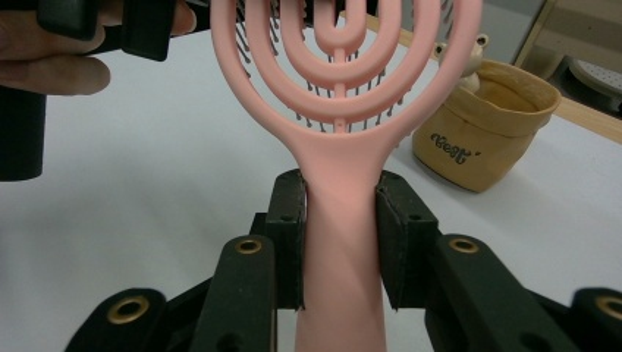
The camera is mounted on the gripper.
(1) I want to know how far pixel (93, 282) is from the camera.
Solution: ~19.1 centimetres
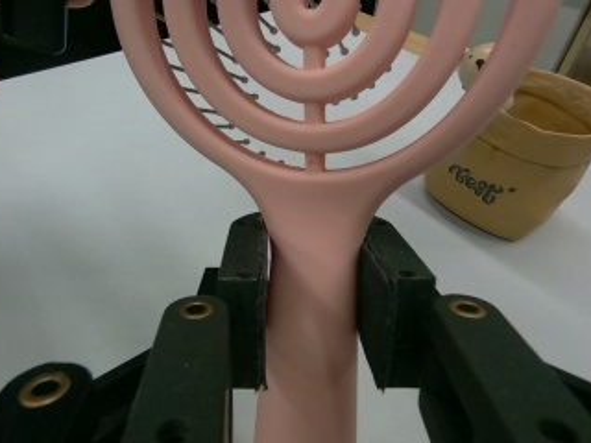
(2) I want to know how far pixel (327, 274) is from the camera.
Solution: ~8.8 centimetres
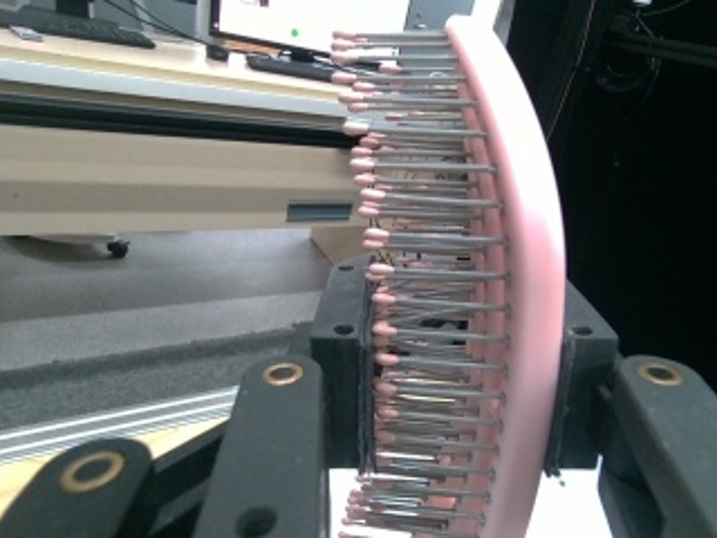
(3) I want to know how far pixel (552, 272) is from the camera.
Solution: ~7.6 centimetres
